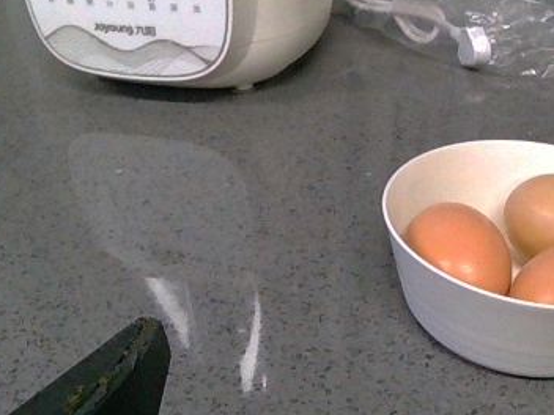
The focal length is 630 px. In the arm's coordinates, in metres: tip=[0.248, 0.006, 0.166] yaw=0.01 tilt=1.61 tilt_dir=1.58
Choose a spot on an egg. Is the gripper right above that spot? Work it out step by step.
Egg: pixel (455, 238)
Where the gripper would land: below the picture
Offset right in the picture ≈ 0.027 m
Offset up in the picture ≈ 0.123 m
Picture right, in the arm's axes = (cos(yaw), sin(yaw)) = (cos(0.01), sin(0.01)) = (1.000, 0.010)
Picture up, in the arm's axes = (-sin(yaw), cos(yaw)) = (-0.010, 1.000)
Move = offset right × picture right + offset up × picture up = 0.027 × (1.000, 0.010) + 0.123 × (-0.010, 1.000) = (0.026, 0.123) m
New position = tip + move = (0.248, 0.006) + (0.026, 0.123) = (0.274, 0.129) m
Length of the move = √(0.026² + 0.123²) = 0.126 m
Lined up (within 0.02 m)? 0.126 ≥ 0.02, so no
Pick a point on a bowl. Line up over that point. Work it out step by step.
Bowl: pixel (507, 335)
Where the gripper would land: below the picture
Offset right in the picture ≈ 0.040 m
Offset up in the picture ≈ 0.084 m
Picture right, in the arm's axes = (cos(yaw), sin(yaw)) = (cos(0.01), sin(0.01)) = (1.000, 0.010)
Picture up, in the arm's axes = (-sin(yaw), cos(yaw)) = (-0.010, 1.000)
Move = offset right × picture right + offset up × picture up = 0.040 × (1.000, 0.010) + 0.084 × (-0.010, 1.000) = (0.039, 0.084) m
New position = tip + move = (0.248, 0.006) + (0.039, 0.084) = (0.287, 0.090) m
Length of the move = √(0.039² + 0.084²) = 0.093 m
Lined up already (within 0.02 m)? 0.093 ≥ 0.02, so no
